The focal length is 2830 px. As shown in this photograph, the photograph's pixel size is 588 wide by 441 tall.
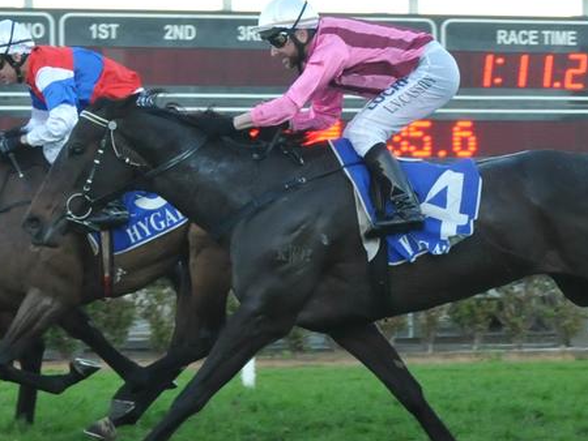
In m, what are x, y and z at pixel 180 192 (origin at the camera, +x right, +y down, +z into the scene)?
(-0.42, -0.10, 10.53)

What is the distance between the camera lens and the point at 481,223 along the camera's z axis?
1036 centimetres

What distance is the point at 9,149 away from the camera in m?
12.4

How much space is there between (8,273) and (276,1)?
196 cm

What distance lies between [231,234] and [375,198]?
540 mm

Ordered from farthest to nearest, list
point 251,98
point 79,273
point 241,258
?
point 251,98
point 79,273
point 241,258

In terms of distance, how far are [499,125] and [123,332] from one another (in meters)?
3.02

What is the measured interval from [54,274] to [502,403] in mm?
2694

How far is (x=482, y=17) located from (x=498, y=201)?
10.0m

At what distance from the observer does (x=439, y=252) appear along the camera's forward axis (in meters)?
10.3

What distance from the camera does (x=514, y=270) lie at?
10.5 meters

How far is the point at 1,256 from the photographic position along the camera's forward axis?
11.8 meters

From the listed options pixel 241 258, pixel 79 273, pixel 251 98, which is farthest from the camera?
pixel 251 98

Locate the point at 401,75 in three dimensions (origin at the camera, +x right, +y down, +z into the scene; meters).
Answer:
(0.42, -0.57, 11.08)

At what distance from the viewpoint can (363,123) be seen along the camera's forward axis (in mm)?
10629

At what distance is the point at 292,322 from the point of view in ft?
33.1

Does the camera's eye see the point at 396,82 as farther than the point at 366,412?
No

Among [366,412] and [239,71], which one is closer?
[366,412]

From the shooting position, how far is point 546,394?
14.2m

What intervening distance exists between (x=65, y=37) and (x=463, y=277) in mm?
9487

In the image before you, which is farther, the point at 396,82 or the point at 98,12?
the point at 98,12

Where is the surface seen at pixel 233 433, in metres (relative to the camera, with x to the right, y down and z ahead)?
(-0.26, 0.91, 12.11)

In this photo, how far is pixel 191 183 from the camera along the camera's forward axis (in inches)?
414
